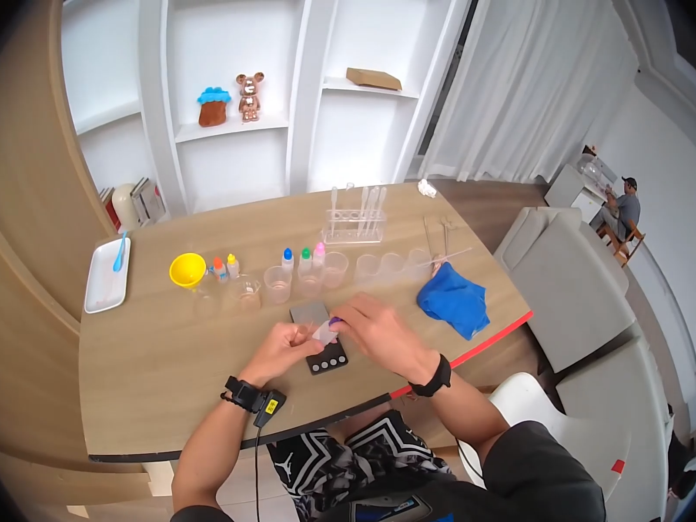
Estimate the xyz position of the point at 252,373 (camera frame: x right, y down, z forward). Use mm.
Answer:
(-146, 170, 363)

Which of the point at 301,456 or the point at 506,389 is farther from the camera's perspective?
the point at 506,389

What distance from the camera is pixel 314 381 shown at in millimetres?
435

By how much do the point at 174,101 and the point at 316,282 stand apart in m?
1.342

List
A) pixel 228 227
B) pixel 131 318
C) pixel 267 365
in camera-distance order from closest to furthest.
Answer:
pixel 267 365 < pixel 131 318 < pixel 228 227

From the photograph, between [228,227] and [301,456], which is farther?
[228,227]

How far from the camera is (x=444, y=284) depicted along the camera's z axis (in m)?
0.608

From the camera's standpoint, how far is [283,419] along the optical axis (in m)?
0.387

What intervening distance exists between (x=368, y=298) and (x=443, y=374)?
0.497 feet

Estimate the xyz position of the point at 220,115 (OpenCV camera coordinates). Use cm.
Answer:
(-66.1, -75.1, 112.2)

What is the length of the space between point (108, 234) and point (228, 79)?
39.47 inches

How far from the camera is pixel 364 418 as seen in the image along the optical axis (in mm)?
571

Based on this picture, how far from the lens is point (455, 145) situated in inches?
73.83

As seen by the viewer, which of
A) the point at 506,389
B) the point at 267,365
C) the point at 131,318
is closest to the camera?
the point at 267,365

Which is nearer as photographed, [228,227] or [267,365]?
[267,365]

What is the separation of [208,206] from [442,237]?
153.1 cm

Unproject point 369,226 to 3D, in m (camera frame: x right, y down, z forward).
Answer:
(0.052, -0.085, 0.661)

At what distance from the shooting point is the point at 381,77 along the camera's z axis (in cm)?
125.3

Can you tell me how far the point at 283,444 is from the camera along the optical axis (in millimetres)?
482

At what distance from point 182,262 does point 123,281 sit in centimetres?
25.9

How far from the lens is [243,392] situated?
1.134 feet

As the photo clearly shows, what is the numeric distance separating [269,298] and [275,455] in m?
0.373

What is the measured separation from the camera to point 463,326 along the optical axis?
538 millimetres
